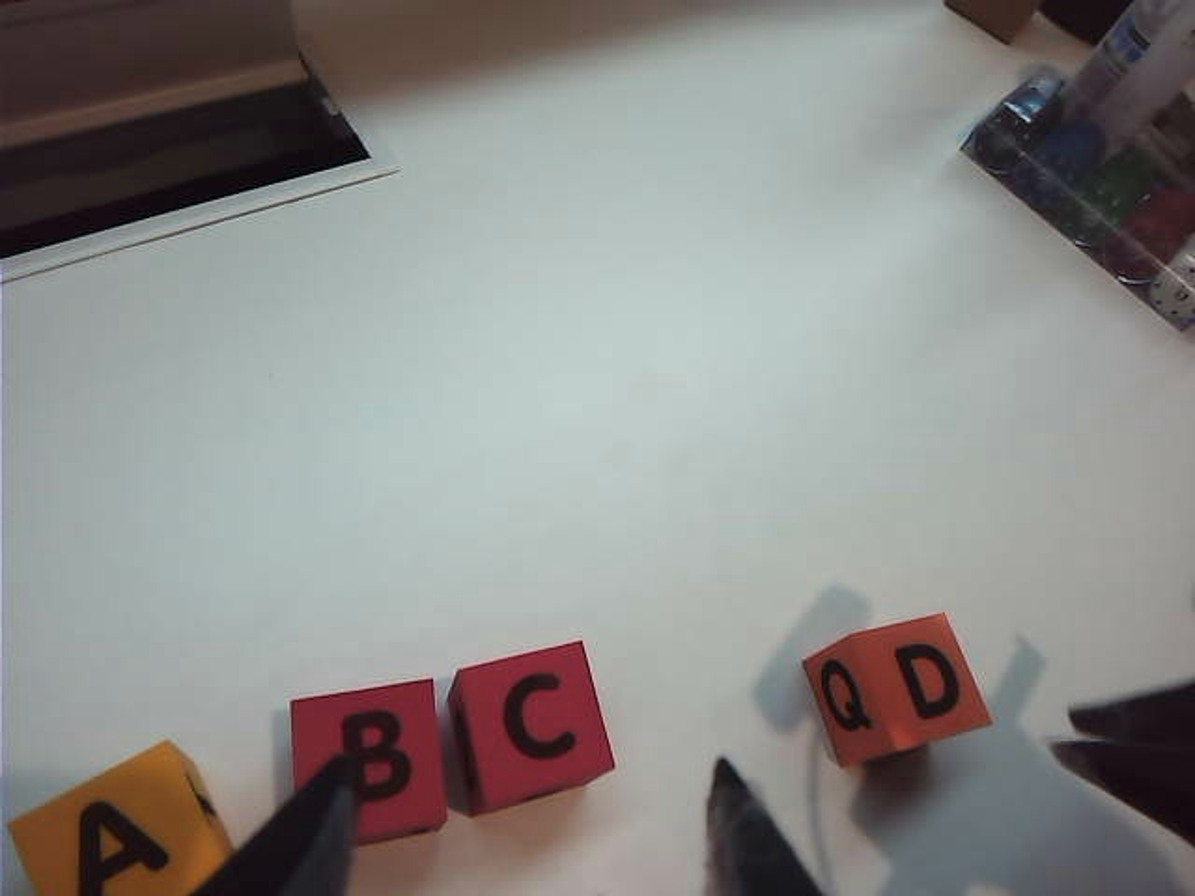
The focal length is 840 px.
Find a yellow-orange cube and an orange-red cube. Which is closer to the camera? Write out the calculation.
Yellow-orange cube: at (114, 840), depth ≈ 27.4 cm
Orange-red cube: at (897, 687), depth ≈ 36.3 cm
Compare the depths: 27.4 < 36.3
Answer: yellow-orange cube
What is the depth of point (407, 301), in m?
0.45
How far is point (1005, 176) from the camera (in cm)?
61.8
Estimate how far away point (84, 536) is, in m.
0.36
